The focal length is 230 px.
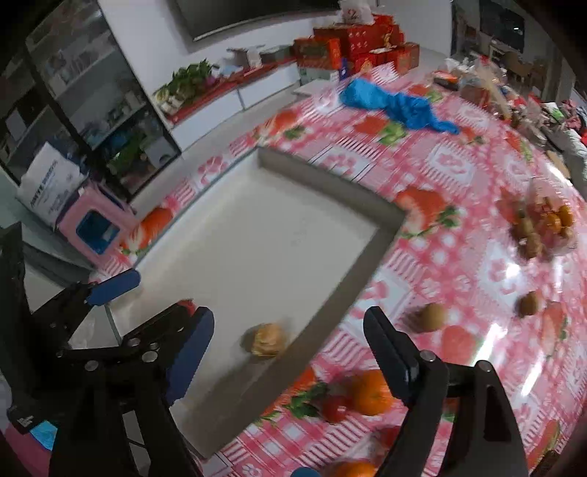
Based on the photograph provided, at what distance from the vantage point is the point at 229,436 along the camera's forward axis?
0.152 m

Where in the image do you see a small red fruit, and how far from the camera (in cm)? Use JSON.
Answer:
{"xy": [336, 407], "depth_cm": 14.0}

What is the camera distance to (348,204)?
0.782 ft

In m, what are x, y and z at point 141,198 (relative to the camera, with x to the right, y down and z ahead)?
(-0.952, -0.341, 1.217)

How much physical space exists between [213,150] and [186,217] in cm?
126.7

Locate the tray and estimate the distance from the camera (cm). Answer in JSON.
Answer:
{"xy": [257, 228], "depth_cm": 25.1}

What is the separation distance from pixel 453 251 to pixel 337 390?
182 millimetres

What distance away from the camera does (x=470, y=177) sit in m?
0.232

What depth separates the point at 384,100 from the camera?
1.085 feet

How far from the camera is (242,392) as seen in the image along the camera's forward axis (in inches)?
6.76

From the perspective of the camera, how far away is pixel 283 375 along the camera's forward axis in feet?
0.572

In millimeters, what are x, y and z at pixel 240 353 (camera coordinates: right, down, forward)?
(-43, 94, 190)

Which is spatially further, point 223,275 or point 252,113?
point 252,113

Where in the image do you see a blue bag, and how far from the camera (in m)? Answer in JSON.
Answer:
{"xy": [396, 101], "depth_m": 0.315}

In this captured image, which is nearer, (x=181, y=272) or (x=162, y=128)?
(x=181, y=272)

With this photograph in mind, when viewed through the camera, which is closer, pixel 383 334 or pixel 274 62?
pixel 383 334

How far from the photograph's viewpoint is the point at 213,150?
1299 millimetres

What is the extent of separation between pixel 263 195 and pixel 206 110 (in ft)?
4.506

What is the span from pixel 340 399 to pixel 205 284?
0.175 m

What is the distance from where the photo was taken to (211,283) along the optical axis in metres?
0.229
